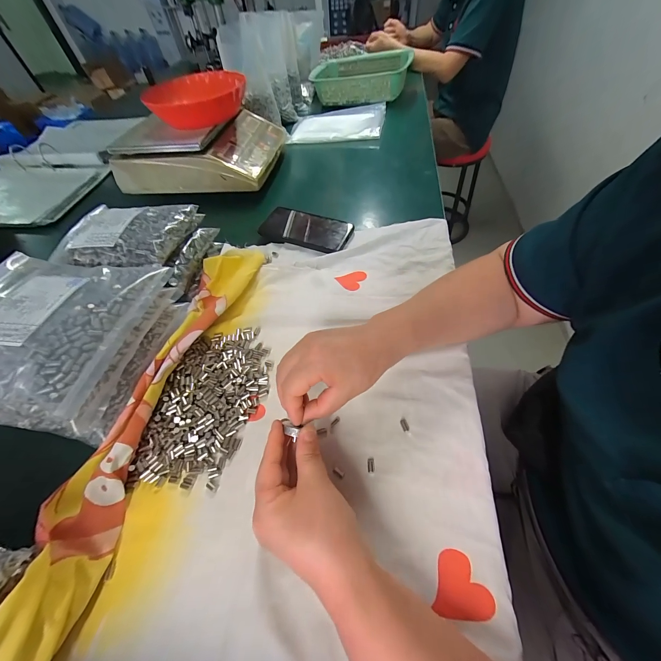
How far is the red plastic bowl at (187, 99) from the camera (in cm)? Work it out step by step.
Opposite edges: (141, 102), (246, 83)
Physical size across the view ≈ 22.7 cm
Apparent size = √((246 − 141)² + (102 − 83)²) = 107 px
Focal length ≈ 280 px
Distance from the camera = focal length × physical size ÷ apparent size = 280 × 22.7 ÷ 107 = 59.4 cm
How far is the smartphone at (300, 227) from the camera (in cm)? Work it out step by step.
Opposite edges: (263, 222), (349, 239)
Physical size across the view ≈ 15.6 cm
Apparent size = √((349 − 263)² + (239 − 222)²) = 88 px
Distance from the camera = focal length × physical size ÷ apparent size = 280 × 15.6 ÷ 88 = 49.6 cm
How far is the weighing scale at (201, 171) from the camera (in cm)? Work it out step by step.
Opposite edges: (122, 192), (286, 133)
Physical size across the view ≈ 41.6 cm
Apparent size = √((286 − 122)² + (192 − 133)²) = 174 px
Distance from the camera = focal length × physical size ÷ apparent size = 280 × 41.6 ÷ 174 = 66.9 cm
